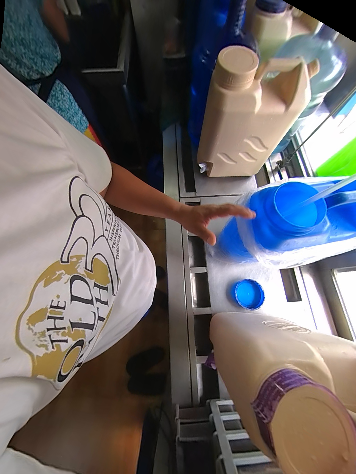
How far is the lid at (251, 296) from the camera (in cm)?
66.9
